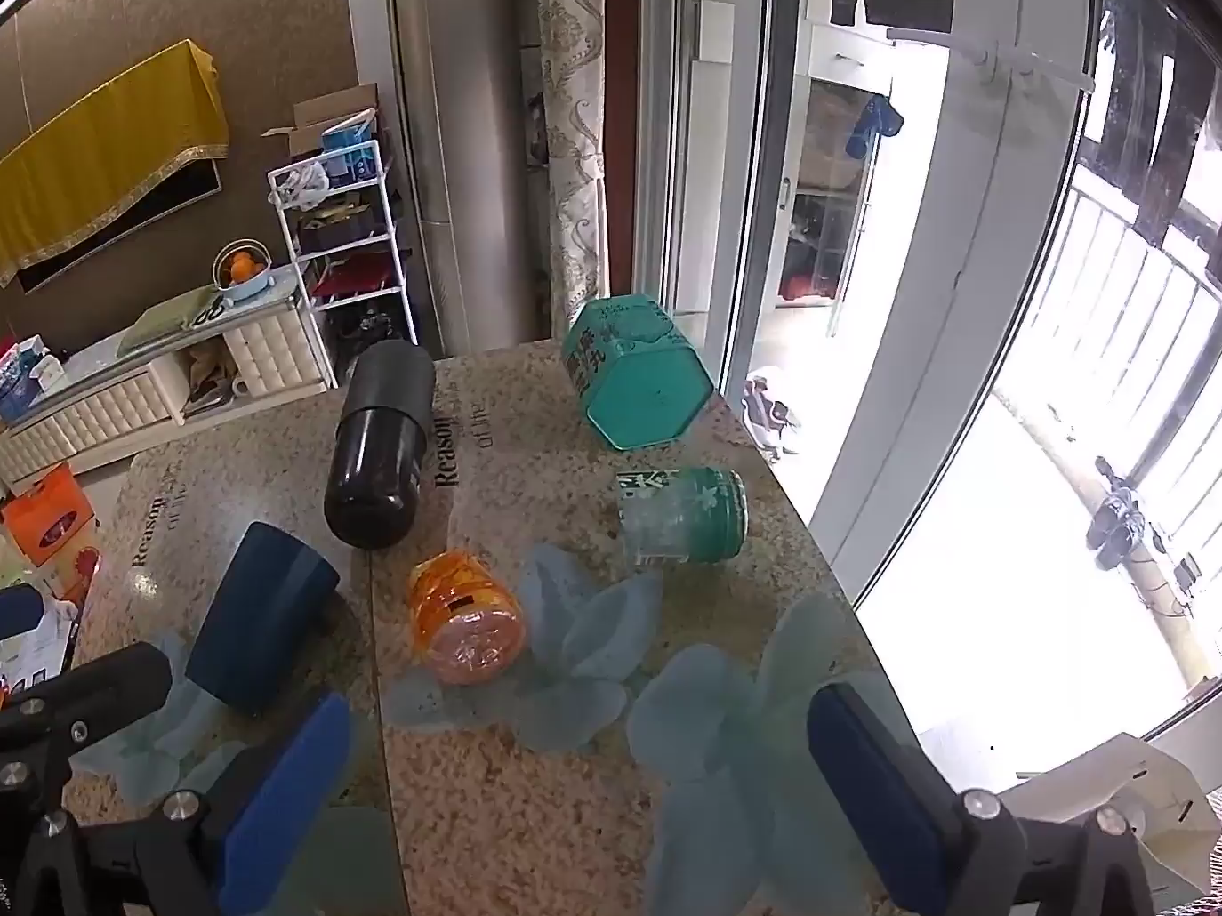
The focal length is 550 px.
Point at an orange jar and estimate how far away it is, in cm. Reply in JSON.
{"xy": [470, 632], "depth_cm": 29.3}
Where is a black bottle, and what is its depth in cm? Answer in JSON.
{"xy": [386, 423], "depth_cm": 37.9}
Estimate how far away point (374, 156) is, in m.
1.133
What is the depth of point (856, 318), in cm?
175.0
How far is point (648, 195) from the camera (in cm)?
134.6
